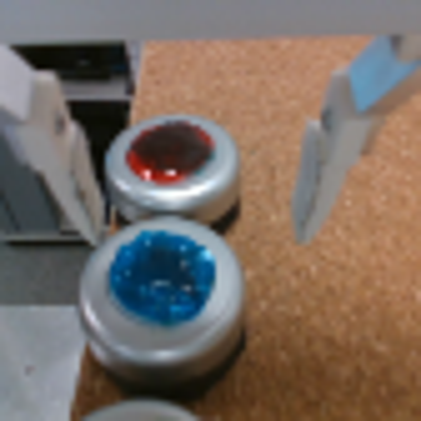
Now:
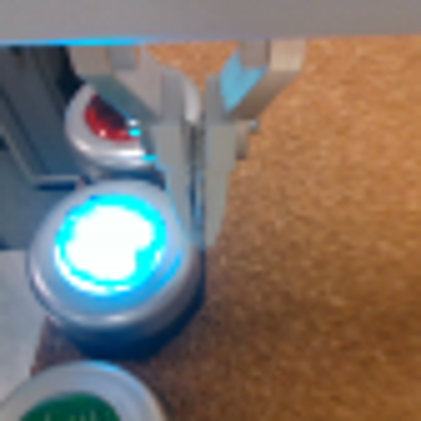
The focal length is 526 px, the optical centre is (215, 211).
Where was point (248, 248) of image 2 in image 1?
[285, 292]
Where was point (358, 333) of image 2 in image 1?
[405, 378]
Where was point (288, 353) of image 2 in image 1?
[337, 398]
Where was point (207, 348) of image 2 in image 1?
[254, 393]
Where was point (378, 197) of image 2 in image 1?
[406, 246]
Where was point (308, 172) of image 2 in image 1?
[336, 221]
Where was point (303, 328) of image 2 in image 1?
[349, 373]
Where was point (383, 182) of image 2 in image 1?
[409, 232]
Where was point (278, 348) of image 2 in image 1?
[326, 393]
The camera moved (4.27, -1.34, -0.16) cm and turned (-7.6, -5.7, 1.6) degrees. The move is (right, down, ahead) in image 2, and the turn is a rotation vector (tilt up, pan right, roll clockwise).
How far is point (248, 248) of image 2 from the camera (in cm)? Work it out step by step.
Match in image 1: (285, 292)
Lens distortion: small
Without the rotation = (285, 292) rotated by (7.6, 5.7, -1.6) degrees = (339, 220)
Parallax in x = 339 − 248 = 91 px
Pixels from centre = 339 − 215 = 124 px
Depth = (focal length × move right − pixels from centre × move ahead) ÷ parallax = (526 × 4.27 − 124 × (-0.16)) ÷ 91 = (2246.02 − (-19.84)) ÷ 91 = 2265.86 ÷ 91 = 24.9 cm
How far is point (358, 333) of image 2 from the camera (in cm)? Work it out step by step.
Match in image 1: (405, 378)
Lens distortion: small
Without the rotation = (405, 378) rotated by (7.6, 5.7, -1.6) degrees = (463, 303)
Parallax in x = 463 − 358 = 105 px
Pixels from centre = 463 − 215 = 248 px
Depth = (focal length × move right − pixels from centre × move ahead) ÷ parallax = (526 × 4.27 − 248 × (-0.16)) ÷ 105 = (2246.02 − (-39.68)) ÷ 105 = 2285.7 ÷ 105 = 21.8 cm
